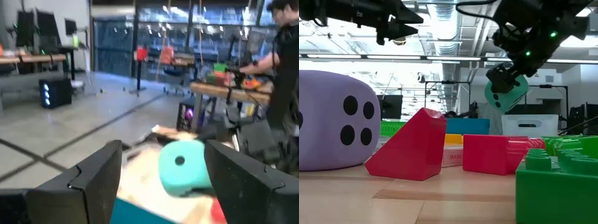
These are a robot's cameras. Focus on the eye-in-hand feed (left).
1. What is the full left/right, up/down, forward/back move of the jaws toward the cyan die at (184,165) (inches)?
Estimate: 1.9 in to the right, 5.2 in down and 7.1 in forward.
